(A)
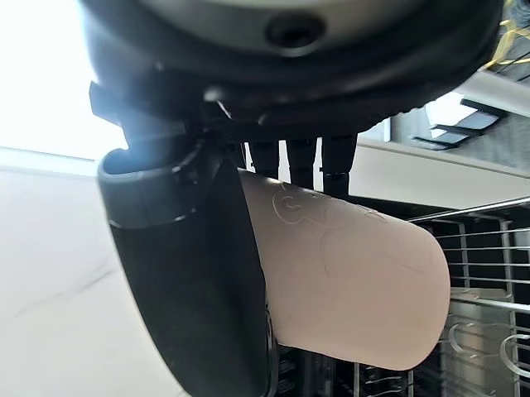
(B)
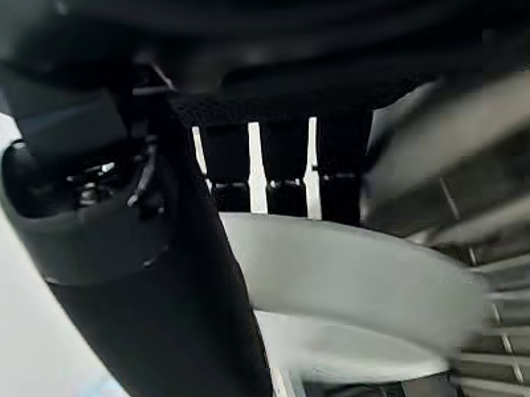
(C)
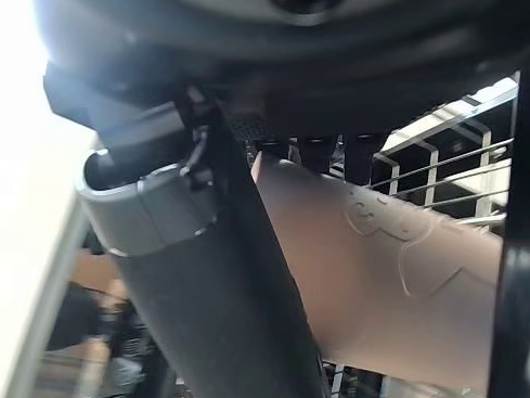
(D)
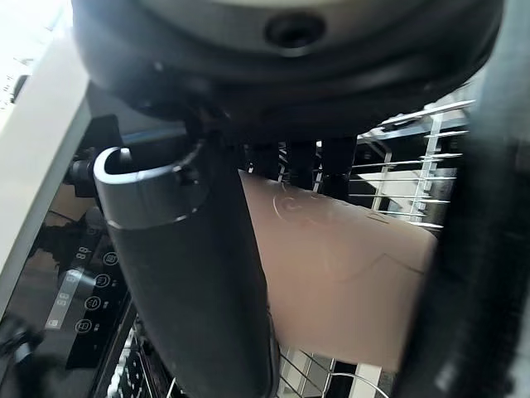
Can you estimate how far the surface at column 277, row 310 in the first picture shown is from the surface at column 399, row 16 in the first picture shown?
About 8.5 centimetres

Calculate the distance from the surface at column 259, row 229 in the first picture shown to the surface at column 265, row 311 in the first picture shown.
About 2.7 centimetres

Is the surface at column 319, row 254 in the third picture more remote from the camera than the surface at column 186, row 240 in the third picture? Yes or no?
Yes

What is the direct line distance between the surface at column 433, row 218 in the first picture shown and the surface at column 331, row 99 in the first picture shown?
About 38.8 centimetres

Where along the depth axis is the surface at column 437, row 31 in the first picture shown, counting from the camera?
About 4.4 centimetres

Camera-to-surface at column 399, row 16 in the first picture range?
About 4.1 centimetres

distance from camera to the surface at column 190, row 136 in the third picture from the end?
About 7.2 centimetres

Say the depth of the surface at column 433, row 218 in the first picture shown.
About 36.1 centimetres

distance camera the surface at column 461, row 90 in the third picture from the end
About 10.6 centimetres

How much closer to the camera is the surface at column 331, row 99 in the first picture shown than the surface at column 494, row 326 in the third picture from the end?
14.2 centimetres

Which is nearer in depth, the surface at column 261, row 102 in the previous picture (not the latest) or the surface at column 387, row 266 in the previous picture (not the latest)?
The surface at column 261, row 102 in the previous picture (not the latest)

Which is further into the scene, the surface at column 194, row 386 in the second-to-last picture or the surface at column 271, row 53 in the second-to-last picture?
The surface at column 194, row 386 in the second-to-last picture

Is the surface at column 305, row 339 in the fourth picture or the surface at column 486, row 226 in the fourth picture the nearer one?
The surface at column 486, row 226 in the fourth picture

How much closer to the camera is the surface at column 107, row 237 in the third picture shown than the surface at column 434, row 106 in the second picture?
5.5 centimetres

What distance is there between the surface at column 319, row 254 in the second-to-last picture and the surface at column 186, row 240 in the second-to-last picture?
About 5.6 centimetres

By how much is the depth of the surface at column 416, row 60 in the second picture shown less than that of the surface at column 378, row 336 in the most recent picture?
3.1 centimetres

